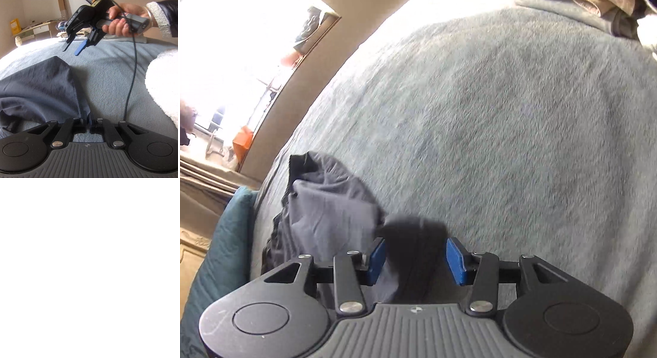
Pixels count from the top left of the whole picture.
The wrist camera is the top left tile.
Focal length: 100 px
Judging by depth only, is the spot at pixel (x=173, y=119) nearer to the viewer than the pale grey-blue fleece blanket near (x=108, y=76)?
Yes

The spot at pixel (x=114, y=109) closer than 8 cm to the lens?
No

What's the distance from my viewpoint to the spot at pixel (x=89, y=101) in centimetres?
19.4 cm

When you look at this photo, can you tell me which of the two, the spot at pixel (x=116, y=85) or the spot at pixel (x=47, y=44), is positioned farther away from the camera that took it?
The spot at pixel (x=47, y=44)

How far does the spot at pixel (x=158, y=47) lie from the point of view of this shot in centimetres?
40.5 cm

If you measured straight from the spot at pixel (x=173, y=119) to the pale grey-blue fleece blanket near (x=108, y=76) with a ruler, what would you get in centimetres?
18.0 cm

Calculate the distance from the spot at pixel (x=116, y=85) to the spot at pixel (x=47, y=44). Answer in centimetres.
57.3 cm

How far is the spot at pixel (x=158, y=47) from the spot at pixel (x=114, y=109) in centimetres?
46.0 cm

